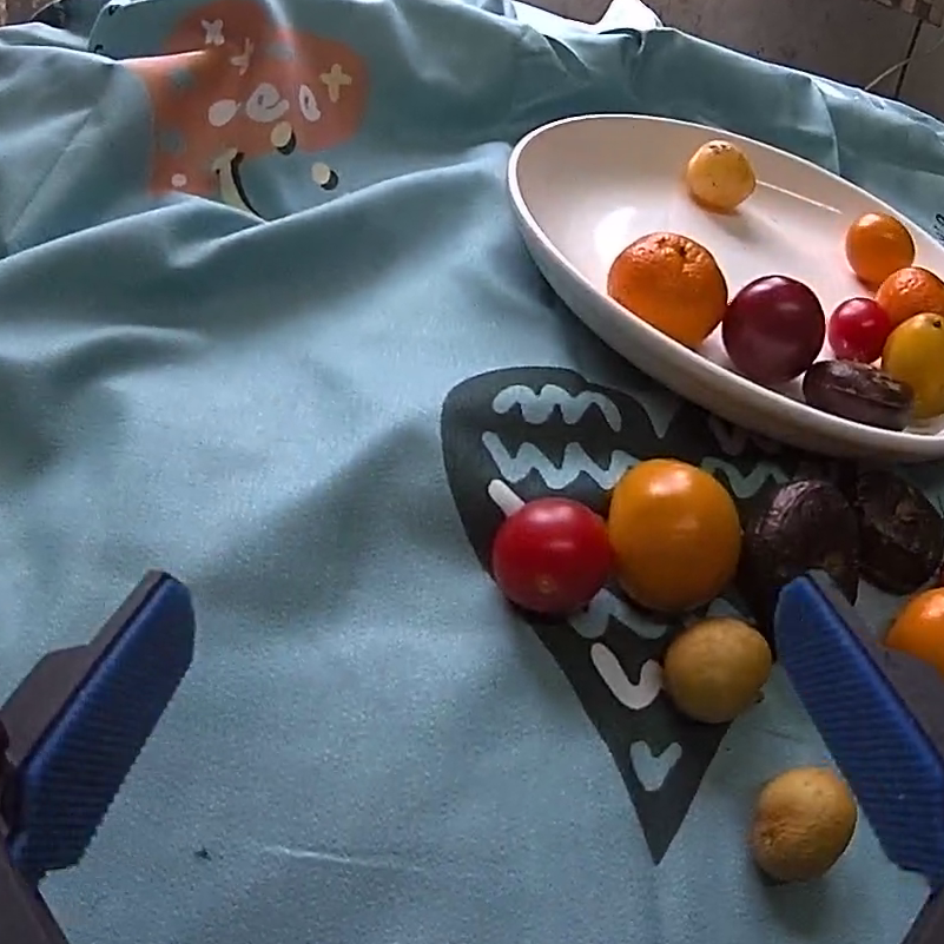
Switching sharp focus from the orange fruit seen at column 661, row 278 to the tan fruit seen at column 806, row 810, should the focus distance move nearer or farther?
nearer

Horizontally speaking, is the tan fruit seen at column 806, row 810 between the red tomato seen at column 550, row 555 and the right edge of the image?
yes

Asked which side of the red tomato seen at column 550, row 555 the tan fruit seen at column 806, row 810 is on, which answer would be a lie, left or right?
left

